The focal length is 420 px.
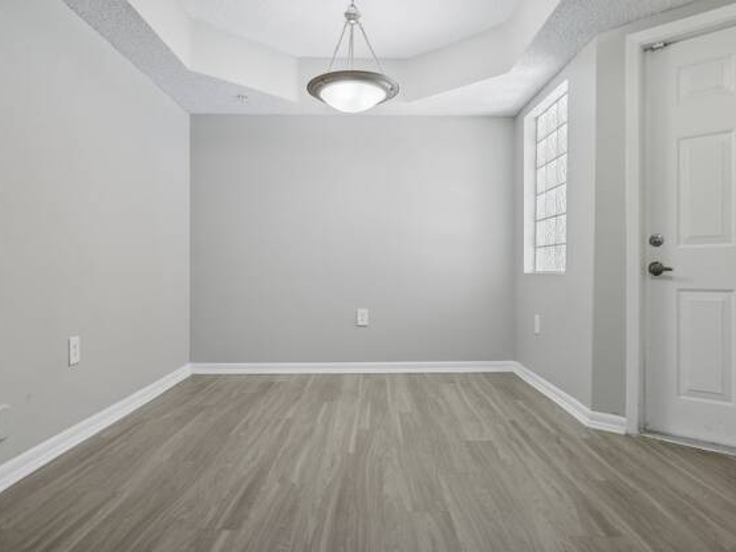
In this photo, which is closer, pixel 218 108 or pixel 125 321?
pixel 125 321

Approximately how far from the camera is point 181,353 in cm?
336

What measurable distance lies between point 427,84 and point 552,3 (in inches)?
46.3

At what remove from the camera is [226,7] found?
8.73 ft

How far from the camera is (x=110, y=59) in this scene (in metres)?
2.41

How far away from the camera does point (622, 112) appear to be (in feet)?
7.32

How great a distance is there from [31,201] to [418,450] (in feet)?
6.76

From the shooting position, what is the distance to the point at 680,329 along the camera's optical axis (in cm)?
212

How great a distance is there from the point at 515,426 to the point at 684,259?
4.02 ft

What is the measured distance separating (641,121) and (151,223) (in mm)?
3040

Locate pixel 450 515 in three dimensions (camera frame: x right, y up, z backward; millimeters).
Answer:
(287, -834, -1454)

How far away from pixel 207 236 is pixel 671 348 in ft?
10.8

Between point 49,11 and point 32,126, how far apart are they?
0.56m

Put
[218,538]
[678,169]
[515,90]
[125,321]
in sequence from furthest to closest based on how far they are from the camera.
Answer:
1. [515,90]
2. [125,321]
3. [678,169]
4. [218,538]

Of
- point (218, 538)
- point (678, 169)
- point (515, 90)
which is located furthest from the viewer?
point (515, 90)

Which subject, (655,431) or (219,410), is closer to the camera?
(655,431)

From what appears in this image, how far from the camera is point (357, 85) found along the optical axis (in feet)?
7.25

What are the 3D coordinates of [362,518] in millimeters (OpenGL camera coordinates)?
(-18, -832, -1437)

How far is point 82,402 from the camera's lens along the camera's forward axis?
7.11 ft

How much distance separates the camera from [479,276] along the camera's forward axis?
3.56 metres

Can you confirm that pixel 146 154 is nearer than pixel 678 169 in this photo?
No

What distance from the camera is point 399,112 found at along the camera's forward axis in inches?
136

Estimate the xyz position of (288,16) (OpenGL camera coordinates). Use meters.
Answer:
(-0.52, 1.70, -2.75)
